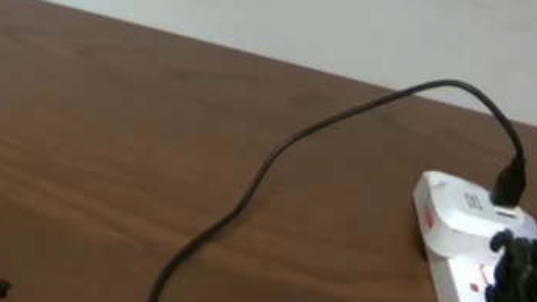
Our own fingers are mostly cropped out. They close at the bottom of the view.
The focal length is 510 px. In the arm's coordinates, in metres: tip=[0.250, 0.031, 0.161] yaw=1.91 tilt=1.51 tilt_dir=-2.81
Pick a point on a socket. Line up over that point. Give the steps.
Socket: pixel (464, 287)
Going straight down, the gripper lands: below the image
Gap right in the image ≈ 0.170 m
Gap up in the image ≈ 0.157 m
Image right, in the arm's axes = (cos(yaw), sin(yaw)) = (cos(1.91), sin(1.91)) = (-0.333, 0.943)
Image up, in the arm's axes = (-sin(yaw), cos(yaw)) = (-0.943, -0.333)
Move = gap right × image right + gap up × image up = 0.170 × (-0.333, 0.943) + 0.157 × (-0.943, -0.333) = (-0.205, 0.108) m
Target = tip + move = (0.250, 0.031) + (-0.205, 0.108) = (0.045, 0.139) m
Distance to move = √((-0.205)² + 0.108²) = 0.232 m
Lined up to begin with (within 0.02 m)? 0.232 ≥ 0.02, so no
